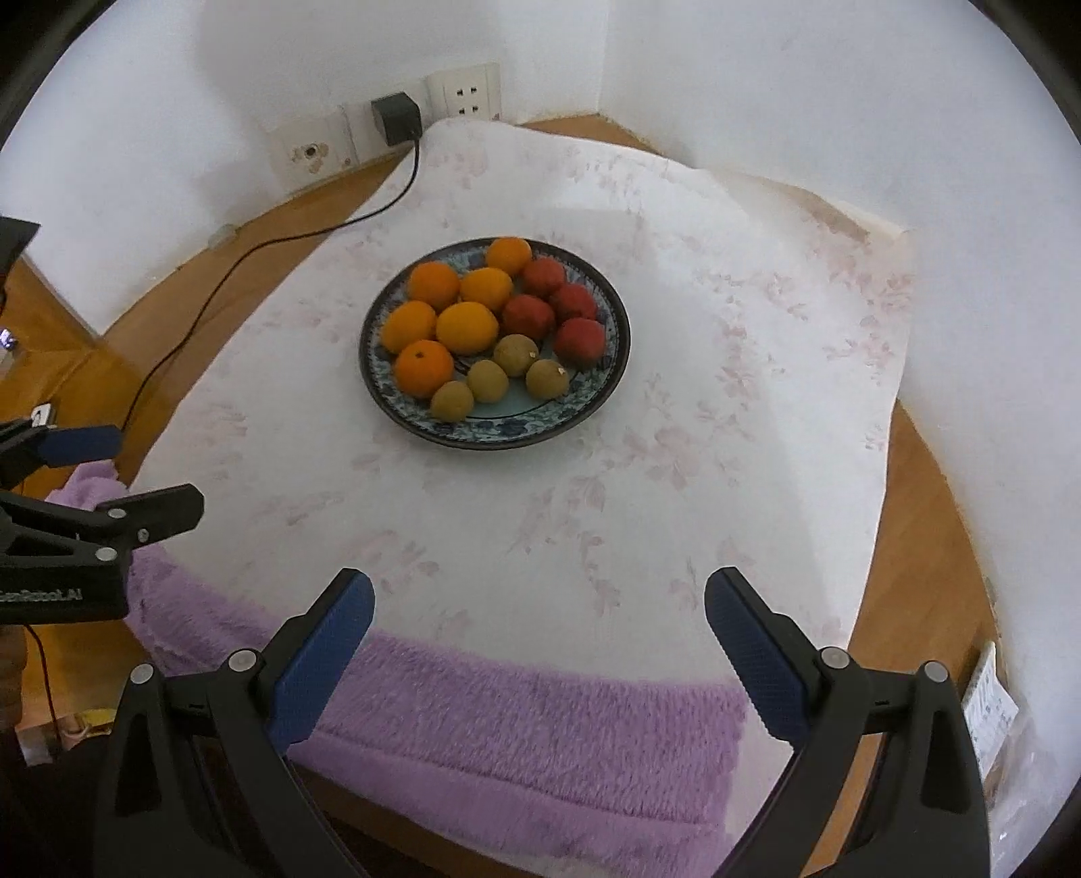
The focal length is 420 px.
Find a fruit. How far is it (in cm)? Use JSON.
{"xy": [467, 327], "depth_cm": 24.0}
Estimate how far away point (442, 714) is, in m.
0.181
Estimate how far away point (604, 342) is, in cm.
24.1
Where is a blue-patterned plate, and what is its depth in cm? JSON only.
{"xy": [515, 422], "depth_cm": 24.2}
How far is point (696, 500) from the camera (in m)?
0.236
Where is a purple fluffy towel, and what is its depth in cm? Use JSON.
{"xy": [613, 775], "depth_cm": 16.8}
